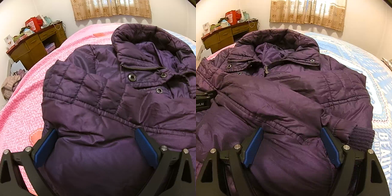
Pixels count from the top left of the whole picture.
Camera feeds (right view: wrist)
The surface at (x=305, y=60) is farther from the camera than the surface at (x=351, y=82) by 4.6 cm.
Out of the surface at (x=255, y=150) and the surface at (x=323, y=88), closest to the camera is the surface at (x=255, y=150).
Of the surface at (x=330, y=147) and the surface at (x=300, y=28), the camera is closer to the surface at (x=330, y=147).
The range from the camera to the surface at (x=261, y=114) is 9.5 cm.
In the real scene, the surface at (x=255, y=150) and the surface at (x=261, y=114) are separated by 4.0 cm, point to point.
